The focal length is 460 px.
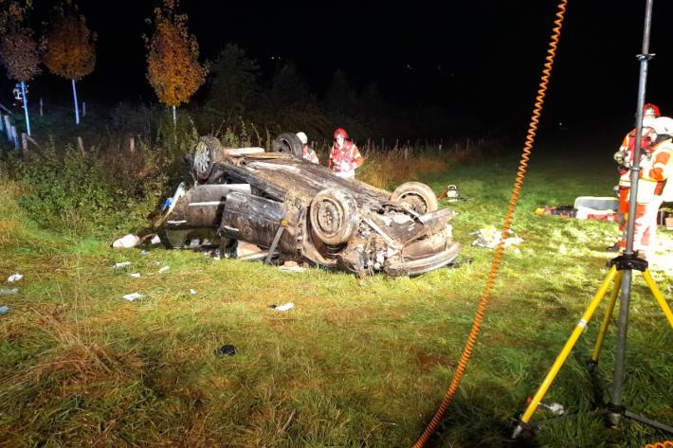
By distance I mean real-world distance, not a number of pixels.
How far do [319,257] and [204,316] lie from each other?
174 cm

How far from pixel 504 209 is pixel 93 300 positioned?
8.18m

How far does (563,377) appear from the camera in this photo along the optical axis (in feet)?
10.8

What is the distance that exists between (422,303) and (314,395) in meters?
2.10

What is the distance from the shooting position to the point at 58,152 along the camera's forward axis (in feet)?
35.5

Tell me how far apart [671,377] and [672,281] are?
9.48 ft

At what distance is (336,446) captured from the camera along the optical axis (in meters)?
2.61

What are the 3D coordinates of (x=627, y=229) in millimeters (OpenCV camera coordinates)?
(1532, 30, 2422)

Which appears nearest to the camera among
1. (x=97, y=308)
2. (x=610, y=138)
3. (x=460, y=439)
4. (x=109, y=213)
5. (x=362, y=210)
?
(x=460, y=439)

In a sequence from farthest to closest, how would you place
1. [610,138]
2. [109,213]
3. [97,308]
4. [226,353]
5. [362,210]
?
[610,138], [109,213], [362,210], [97,308], [226,353]

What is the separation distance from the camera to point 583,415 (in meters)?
2.77

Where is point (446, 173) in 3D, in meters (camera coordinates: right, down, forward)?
(3.92, -1.79, 16.38)

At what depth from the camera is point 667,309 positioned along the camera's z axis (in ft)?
8.04

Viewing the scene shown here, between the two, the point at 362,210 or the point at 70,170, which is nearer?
the point at 362,210

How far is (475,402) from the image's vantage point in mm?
3092

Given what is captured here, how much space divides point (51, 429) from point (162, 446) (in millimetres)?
680

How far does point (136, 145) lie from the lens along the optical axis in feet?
38.3

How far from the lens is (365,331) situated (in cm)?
414

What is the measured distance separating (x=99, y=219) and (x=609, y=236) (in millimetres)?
8681

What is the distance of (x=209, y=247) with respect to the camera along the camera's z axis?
6.80m

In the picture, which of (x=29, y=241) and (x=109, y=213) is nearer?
(x=29, y=241)

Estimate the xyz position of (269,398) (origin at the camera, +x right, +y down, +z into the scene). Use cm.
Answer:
(-44, 116, 305)

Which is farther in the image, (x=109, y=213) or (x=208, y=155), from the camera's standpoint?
(x=109, y=213)
